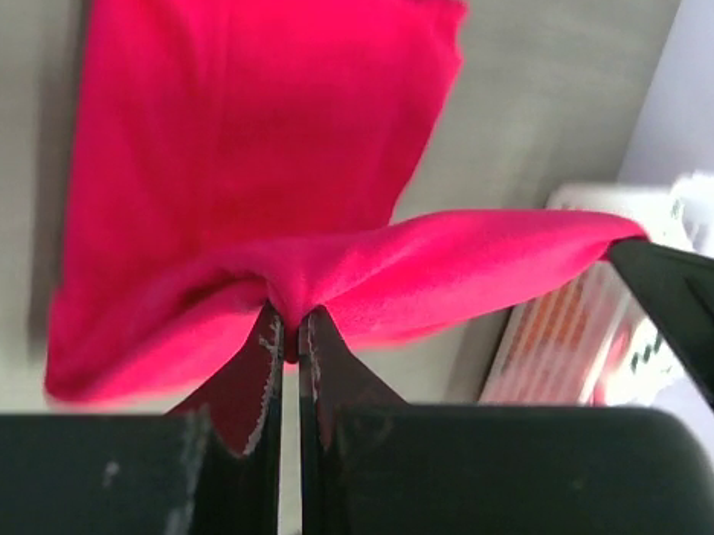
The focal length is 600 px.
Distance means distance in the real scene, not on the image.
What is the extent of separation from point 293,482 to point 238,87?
242mm

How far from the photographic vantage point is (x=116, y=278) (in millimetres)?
260

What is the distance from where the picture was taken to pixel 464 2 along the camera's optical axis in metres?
0.367

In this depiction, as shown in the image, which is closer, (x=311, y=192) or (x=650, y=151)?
(x=311, y=192)

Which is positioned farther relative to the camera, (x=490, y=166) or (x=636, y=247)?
(x=490, y=166)

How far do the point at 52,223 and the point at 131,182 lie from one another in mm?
37

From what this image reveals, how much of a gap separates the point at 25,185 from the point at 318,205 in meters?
0.155

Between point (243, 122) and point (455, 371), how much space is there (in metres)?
0.360

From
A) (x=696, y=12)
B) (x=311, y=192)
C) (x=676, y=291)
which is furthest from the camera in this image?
(x=696, y=12)

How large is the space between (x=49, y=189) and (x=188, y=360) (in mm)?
90

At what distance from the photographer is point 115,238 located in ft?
0.836

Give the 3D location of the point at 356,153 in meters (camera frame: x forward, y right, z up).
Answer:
(0.344, -0.001, 0.066)

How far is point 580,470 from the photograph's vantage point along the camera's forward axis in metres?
0.034

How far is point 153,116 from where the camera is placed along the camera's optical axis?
0.248 meters

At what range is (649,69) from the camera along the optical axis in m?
0.614

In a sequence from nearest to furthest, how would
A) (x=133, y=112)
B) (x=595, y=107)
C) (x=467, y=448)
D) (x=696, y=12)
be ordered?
(x=467, y=448) → (x=133, y=112) → (x=595, y=107) → (x=696, y=12)

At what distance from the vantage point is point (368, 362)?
0.455 m

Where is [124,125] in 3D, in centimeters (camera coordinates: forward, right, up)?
(23.9, -9.7, 5.9)

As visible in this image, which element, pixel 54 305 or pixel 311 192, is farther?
pixel 311 192

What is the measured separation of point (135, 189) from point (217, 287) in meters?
0.067

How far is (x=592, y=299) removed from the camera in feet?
1.726

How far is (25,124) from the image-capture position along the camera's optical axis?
0.709 ft

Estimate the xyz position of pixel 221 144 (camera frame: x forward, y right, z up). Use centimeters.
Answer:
(28.2, -6.5, 5.9)
